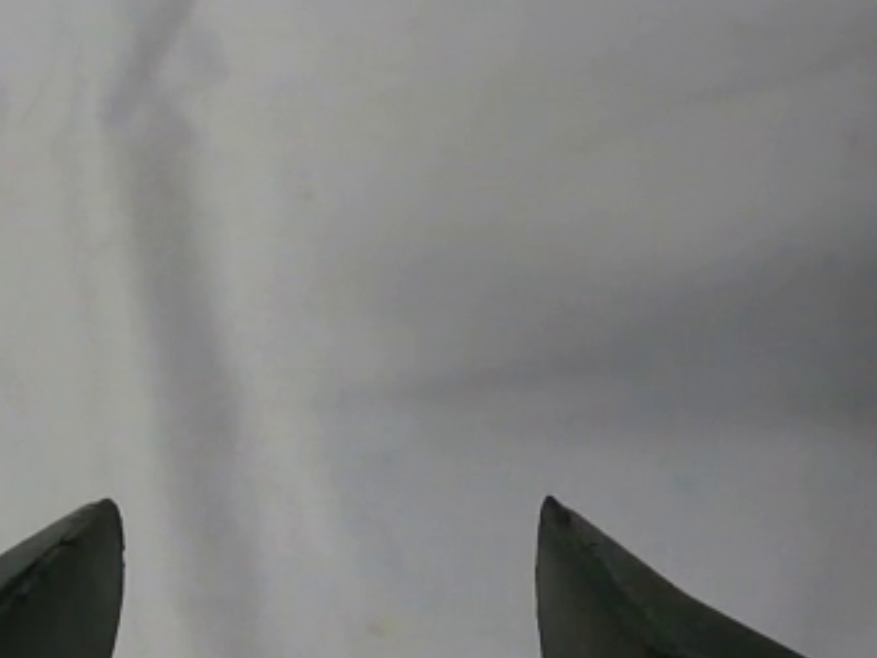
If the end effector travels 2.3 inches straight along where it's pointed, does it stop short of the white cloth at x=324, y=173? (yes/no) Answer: yes
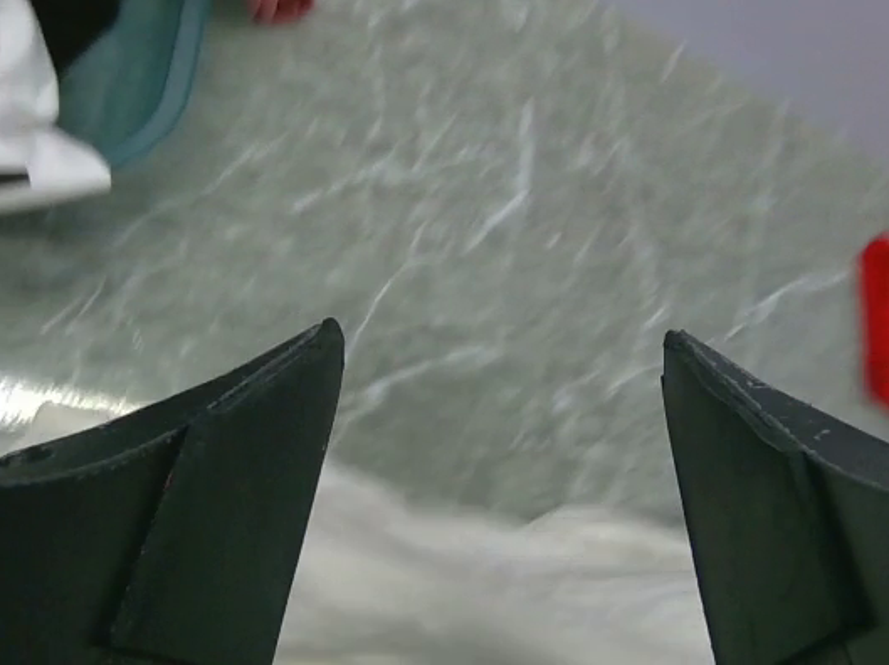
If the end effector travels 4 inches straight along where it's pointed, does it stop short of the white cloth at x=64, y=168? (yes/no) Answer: yes
